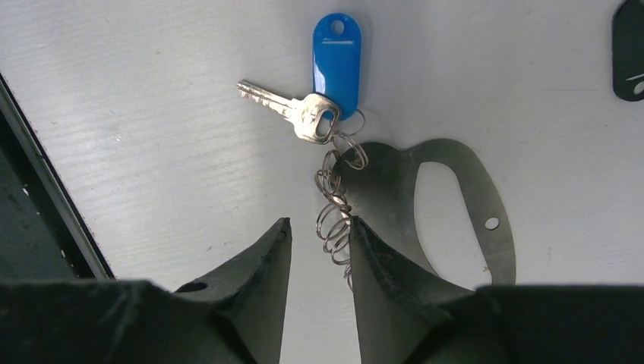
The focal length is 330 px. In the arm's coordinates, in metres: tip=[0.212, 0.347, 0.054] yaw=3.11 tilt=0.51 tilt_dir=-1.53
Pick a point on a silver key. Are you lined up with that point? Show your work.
Silver key: pixel (292, 108)
Spot straight below the gripper: (322, 194)
Gap right in the picture ≈ -0.015 m
Gap up in the picture ≈ 0.048 m
Picture right, in the arm's axes = (cos(yaw), sin(yaw)) = (cos(3.11), sin(3.11)) = (-1.000, 0.032)
Picture up, in the arm's axes = (-sin(yaw), cos(yaw)) = (-0.032, -1.000)
Move = gap right × picture right + gap up × picture up = -0.015 × (-1.000, 0.032) + 0.048 × (-0.032, -1.000) = (0.013, -0.048) m
Target = tip + move = (0.212, 0.347) + (0.013, -0.048) = (0.225, 0.299) m
Distance to move = √(0.013² + (-0.048)²) = 0.050 m
Lined up (within 0.02 m)? 0.050 ≥ 0.02, so no
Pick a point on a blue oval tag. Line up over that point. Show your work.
Blue oval tag: pixel (336, 61)
Spot straight below the gripper: (322, 194)
Gap right in the picture ≈ 0.007 m
Gap up in the picture ≈ 0.069 m
Picture right, in the arm's axes = (cos(yaw), sin(yaw)) = (cos(3.11), sin(3.11)) = (-1.000, 0.032)
Picture up, in the arm's axes = (-sin(yaw), cos(yaw)) = (-0.032, -1.000)
Move = gap right × picture right + gap up × picture up = 0.007 × (-1.000, 0.032) + 0.069 × (-0.032, -1.000) = (-0.009, -0.069) m
Target = tip + move = (0.212, 0.347) + (-0.009, -0.069) = (0.203, 0.278) m
Distance to move = √((-0.009)² + (-0.069)²) = 0.070 m
Lined up already (within 0.02 m)? 0.070 ≥ 0.02, so no
